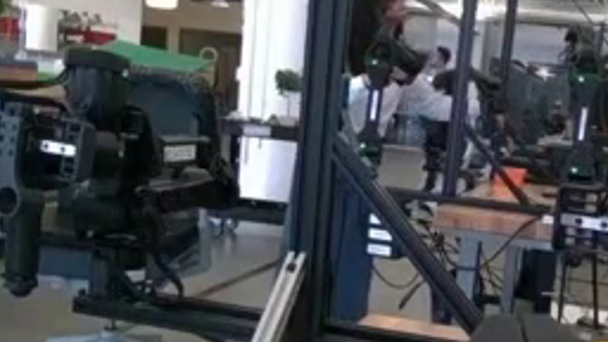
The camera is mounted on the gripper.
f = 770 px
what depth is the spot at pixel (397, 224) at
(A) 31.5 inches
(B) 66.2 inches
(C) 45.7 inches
(A)
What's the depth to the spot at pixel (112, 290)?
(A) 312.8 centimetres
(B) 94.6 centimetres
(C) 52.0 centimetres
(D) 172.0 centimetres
(B)
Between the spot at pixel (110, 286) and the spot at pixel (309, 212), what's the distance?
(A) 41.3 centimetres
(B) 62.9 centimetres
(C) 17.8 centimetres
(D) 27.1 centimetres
(D)
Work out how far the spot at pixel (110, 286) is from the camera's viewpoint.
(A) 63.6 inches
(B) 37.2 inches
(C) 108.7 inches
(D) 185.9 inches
(B)
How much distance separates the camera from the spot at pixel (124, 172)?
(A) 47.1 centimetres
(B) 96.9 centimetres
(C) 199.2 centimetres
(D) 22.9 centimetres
(B)
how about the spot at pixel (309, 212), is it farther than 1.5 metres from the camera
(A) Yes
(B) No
(B)
